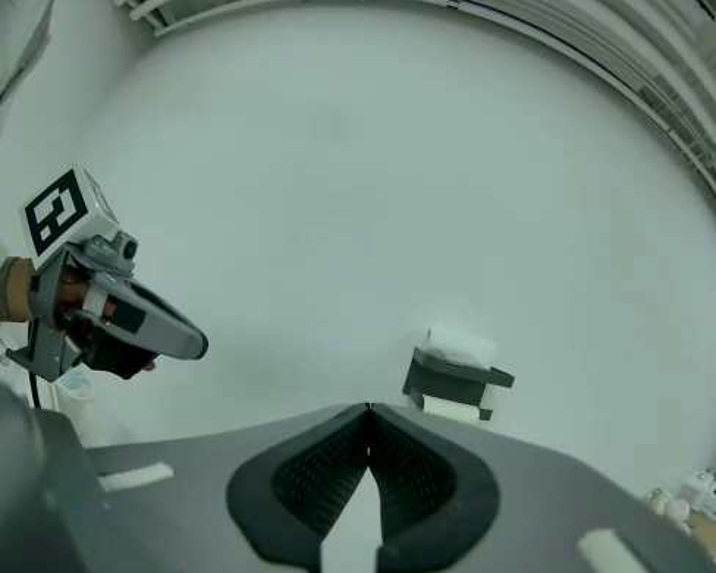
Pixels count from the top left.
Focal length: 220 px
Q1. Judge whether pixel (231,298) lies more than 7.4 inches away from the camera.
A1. Yes.

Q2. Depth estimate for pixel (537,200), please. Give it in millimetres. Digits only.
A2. 437

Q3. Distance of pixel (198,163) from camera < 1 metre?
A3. Yes.

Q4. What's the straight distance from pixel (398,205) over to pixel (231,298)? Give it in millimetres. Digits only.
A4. 411

